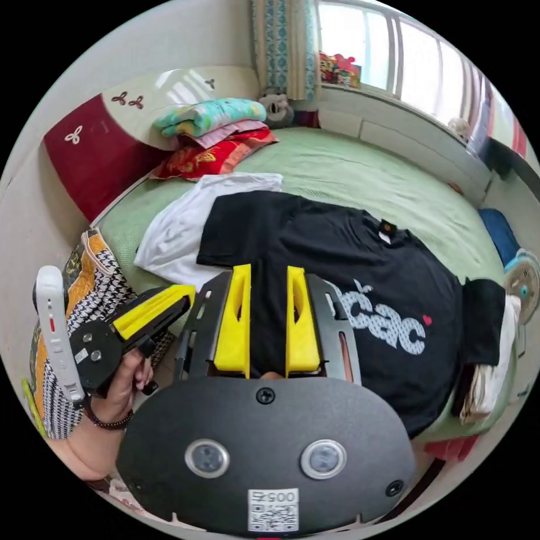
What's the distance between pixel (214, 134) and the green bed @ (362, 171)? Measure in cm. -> 62.5 cm
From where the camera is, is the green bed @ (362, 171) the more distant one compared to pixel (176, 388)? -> Yes.
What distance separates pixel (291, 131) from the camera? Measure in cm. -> I'd say 87.7 cm.
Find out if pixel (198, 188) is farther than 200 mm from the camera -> Yes.
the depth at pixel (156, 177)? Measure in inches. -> Roughly 21.1 in.
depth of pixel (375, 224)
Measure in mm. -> 345 mm, roughly.
